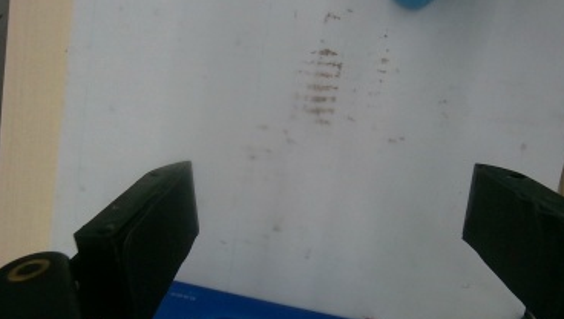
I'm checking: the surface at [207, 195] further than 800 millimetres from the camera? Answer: No
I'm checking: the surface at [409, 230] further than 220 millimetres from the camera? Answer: Yes
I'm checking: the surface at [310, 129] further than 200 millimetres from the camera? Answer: Yes
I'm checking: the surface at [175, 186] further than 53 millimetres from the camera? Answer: Yes
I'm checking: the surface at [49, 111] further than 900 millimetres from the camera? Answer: No
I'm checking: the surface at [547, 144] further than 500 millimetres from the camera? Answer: No
